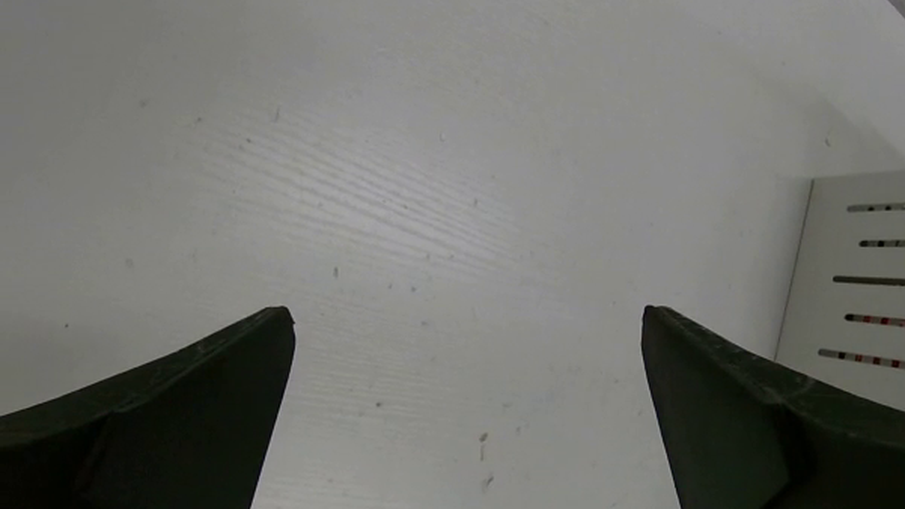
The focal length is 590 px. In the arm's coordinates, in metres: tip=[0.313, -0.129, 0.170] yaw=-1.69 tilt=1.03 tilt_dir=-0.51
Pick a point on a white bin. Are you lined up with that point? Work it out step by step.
White bin: at (875, 310)
Where the gripper would land if lowered straight down: (297, 298)
Error right in the image: about 0.417 m
Error up in the image: about -0.022 m
Image right, in the arm's axes = (cos(yaw), sin(yaw)) = (cos(-1.69), sin(-1.69)) = (-0.119, -0.993)
Image up, in the arm's axes = (-sin(yaw), cos(yaw)) = (0.993, -0.119)
Move = error right * image right + error up * image up = 0.417 * (-0.119, -0.993) + (-0.022) * (0.993, -0.119) = (-0.071, -0.411) m
New position = tip + move = (0.313, -0.129) + (-0.071, -0.411) = (0.242, -0.540) m
Distance to move = sqrt((-0.071)^2 + (-0.411)^2) = 0.417 m
Lined up (within 0.02 m)? 0.417 >= 0.02, so no
